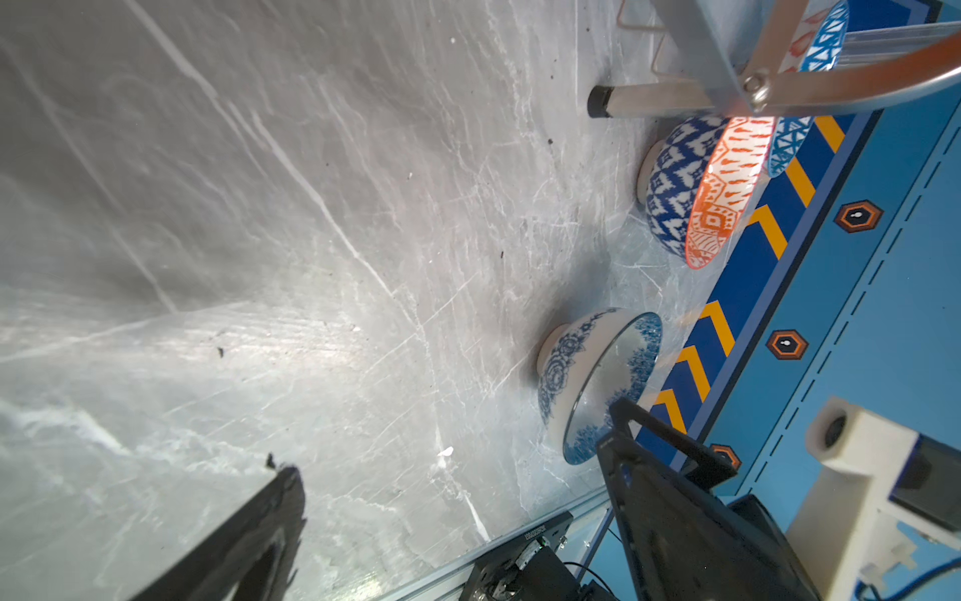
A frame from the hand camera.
Is the blue-white floral bowl at (598, 355) beyond where the jaws end up after a 240mm advance along their pointing direction? Write 1 for yes and 0 for no.

0

Tell me the sideways distance I'd have to cover to line up with the blue-white floral bowl at (598, 355).

Right by 83mm

